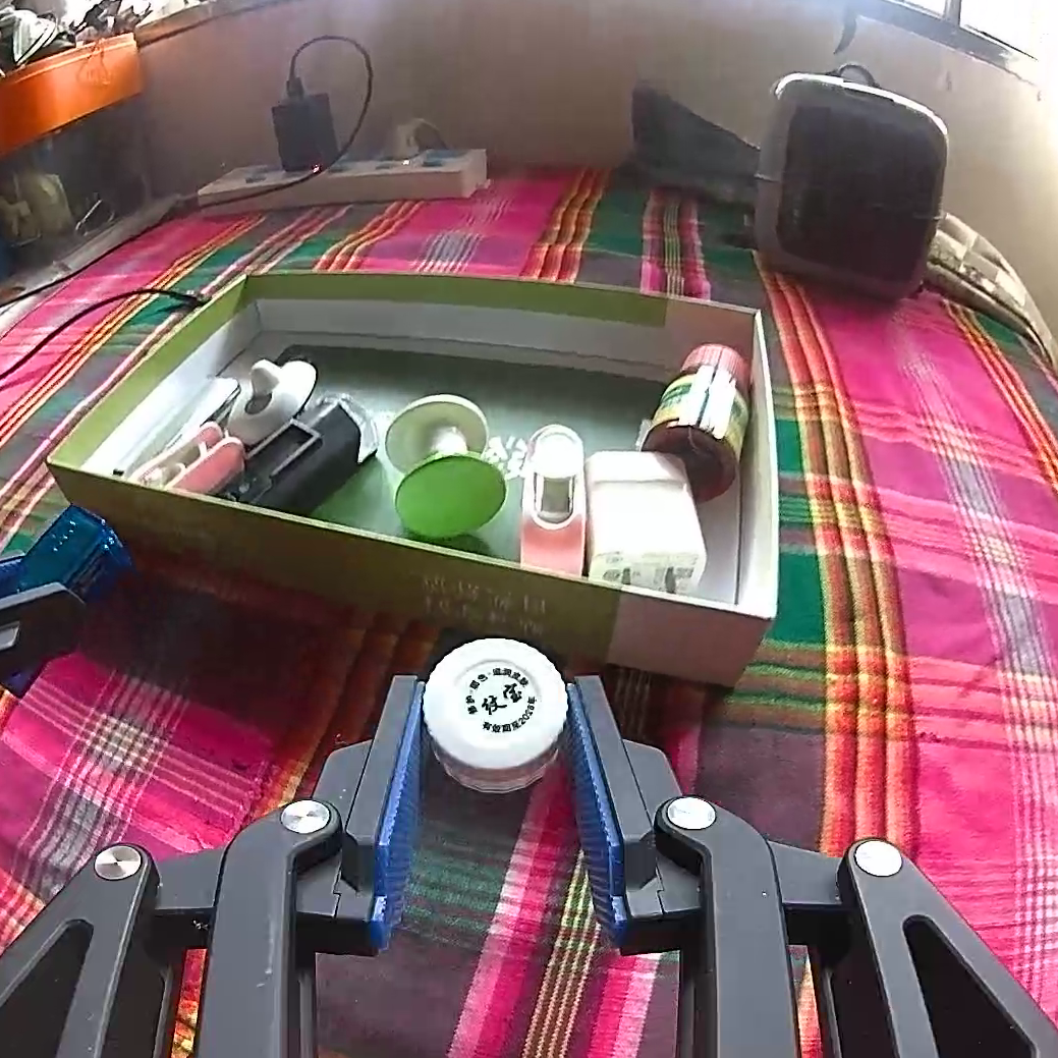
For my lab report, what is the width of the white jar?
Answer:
The white jar: about 1.0in.
